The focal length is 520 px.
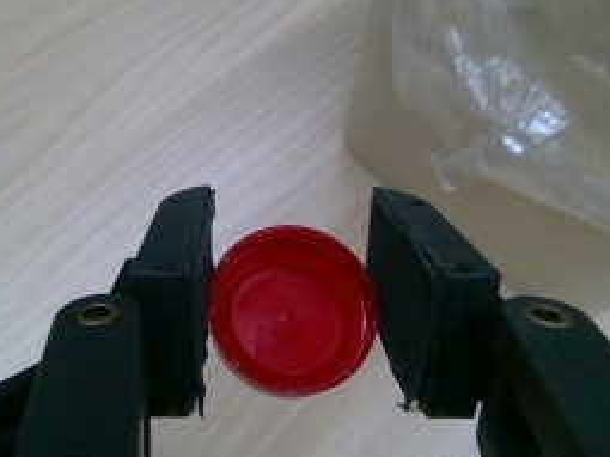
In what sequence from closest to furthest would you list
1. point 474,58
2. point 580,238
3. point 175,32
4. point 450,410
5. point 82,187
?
point 450,410 → point 474,58 → point 580,238 → point 82,187 → point 175,32

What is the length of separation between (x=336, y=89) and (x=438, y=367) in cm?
21.2

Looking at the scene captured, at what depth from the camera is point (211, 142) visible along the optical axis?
24.6cm

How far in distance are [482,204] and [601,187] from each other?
6.1 centimetres

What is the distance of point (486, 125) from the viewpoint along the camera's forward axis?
0.144 metres

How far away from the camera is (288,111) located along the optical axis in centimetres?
26.1

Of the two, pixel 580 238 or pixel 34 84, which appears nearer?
pixel 580 238

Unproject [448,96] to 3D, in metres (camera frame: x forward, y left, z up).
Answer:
(0.147, -0.039, 0.036)

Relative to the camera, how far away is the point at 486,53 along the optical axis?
141mm

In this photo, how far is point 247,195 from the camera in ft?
0.765

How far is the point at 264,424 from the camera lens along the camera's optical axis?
0.187 m

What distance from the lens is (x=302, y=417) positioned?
7.49 inches

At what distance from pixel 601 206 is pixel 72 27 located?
0.873 ft

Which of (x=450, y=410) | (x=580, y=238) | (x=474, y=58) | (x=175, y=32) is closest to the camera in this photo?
(x=450, y=410)

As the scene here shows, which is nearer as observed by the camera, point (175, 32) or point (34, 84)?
point (34, 84)

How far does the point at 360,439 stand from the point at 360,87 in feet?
0.455

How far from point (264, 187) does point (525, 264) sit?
11.1cm

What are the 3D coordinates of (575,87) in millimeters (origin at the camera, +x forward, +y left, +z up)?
(135, -67, 35)

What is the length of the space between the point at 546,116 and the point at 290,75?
15.9 cm

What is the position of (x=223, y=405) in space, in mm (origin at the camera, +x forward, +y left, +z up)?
(188, 30, -64)

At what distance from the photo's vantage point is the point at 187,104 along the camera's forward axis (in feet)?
0.839

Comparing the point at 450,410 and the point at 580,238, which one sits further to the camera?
the point at 580,238

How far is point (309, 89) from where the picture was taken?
269 millimetres
